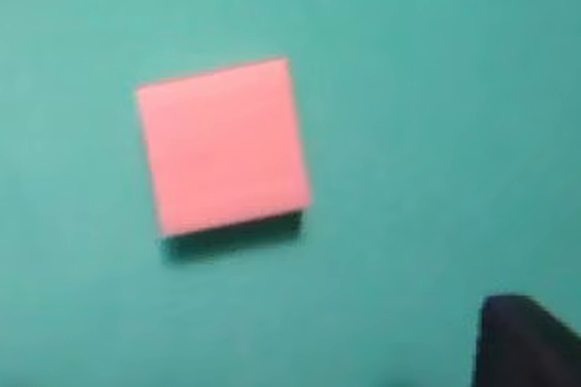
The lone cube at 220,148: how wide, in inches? About 1.2in.
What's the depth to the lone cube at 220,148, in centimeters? It's 18.5cm away.
